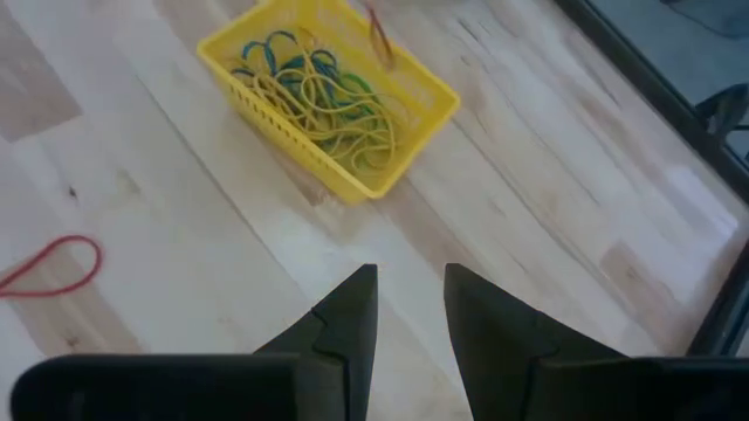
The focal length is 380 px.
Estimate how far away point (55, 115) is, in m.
0.258
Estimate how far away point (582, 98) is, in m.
0.411
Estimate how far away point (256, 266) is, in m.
0.260
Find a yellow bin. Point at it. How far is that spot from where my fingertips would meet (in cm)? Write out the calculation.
Where the fingertips would meet: pixel (413, 278), depth ~ 10.9 cm
Yellow bin: pixel (329, 18), depth ~ 29.8 cm
Ahead = object depth - fingertip depth = 29.8 - 10.9 = 18.9 cm
Right of the fingertips ~ -4.8 cm
Down from the fingertips ~ -17.3 cm
Distance = sqrt(ahead**2 + right**2 + down**2) = sqrt(18.9**2 + (-4.8)**2 + (-17.3)**2) = 26.1 cm
